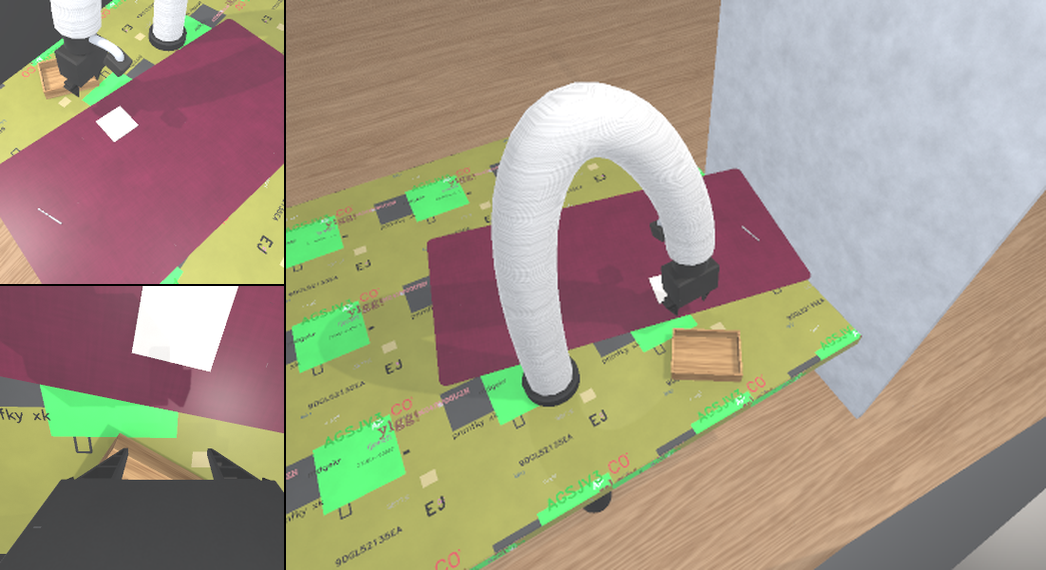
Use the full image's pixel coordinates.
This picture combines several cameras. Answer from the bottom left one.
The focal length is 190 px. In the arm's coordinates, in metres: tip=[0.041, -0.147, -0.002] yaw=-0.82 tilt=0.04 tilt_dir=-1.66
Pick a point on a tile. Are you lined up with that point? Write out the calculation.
Tile: at (182, 313)
Where the gripper would land: (166, 422)
Error right in the picture ≈ 0.011 m
Error up in the picture ≈ 0.084 m
Picture right, in the arm's axes = (cos(yaw), sin(yaw)) = (cos(-0.82), sin(-0.82)) = (0.682, -0.731)
Picture up, in the arm's axes = (-sin(yaw), cos(yaw)) = (0.731, 0.682)
Move = error right · picture right + error up · picture up = 0.011 · (0.682, -0.731) + 0.084 · (0.731, 0.682) = (0.069, 0.049) m
New position = tip + move = (0.041, -0.147) + (0.069, 0.049) = (0.110, -0.098) m
Length of the move = √(0.069² + 0.049²) = 0.085 m
Lined up (within 0.02 m)? 0.085 ≥ 0.02, so no
